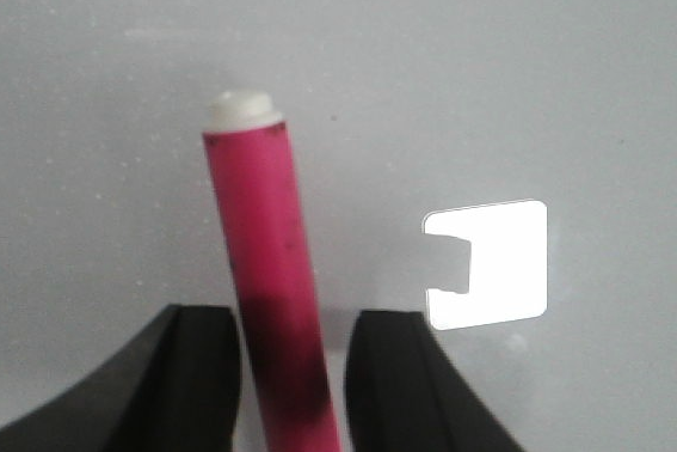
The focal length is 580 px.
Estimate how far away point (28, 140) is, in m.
0.130
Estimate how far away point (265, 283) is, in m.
0.104
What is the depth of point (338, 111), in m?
0.131
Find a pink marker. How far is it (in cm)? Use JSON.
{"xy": [245, 134], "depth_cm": 9.5}
